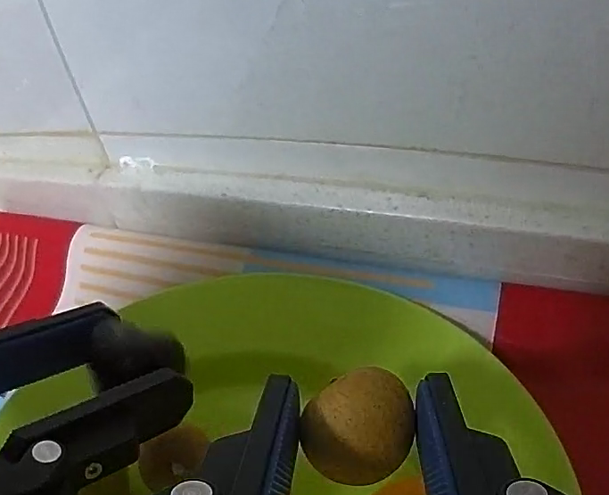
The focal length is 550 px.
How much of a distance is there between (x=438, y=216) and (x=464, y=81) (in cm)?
5.1

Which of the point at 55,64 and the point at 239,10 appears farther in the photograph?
the point at 55,64

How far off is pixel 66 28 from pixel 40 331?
13.1 cm

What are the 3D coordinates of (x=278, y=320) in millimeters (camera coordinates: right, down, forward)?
(-10, 27, 205)

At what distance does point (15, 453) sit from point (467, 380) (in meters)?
0.135

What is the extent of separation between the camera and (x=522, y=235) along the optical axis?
182mm

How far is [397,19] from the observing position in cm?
15.6

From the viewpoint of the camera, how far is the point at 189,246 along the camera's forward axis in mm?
246

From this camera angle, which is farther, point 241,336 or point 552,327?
point 241,336

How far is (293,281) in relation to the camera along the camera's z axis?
211 millimetres

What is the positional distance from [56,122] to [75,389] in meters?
0.133

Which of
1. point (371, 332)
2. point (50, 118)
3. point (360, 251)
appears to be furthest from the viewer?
point (50, 118)

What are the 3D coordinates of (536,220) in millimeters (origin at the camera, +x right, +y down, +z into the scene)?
(81, -9, 180)

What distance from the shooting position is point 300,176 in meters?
0.217

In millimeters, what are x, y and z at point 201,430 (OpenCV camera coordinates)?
(-35, 61, 174)

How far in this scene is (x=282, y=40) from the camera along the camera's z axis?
0.579 feet

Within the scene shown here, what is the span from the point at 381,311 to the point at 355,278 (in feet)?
0.078

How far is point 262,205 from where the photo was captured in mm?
221

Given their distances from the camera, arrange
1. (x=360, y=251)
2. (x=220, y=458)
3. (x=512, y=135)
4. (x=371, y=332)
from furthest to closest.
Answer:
(x=360, y=251), (x=371, y=332), (x=512, y=135), (x=220, y=458)

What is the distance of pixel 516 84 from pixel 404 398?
0.104m

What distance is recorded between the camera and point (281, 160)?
216 millimetres

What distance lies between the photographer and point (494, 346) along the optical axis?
0.603 feet

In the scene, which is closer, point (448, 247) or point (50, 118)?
point (448, 247)
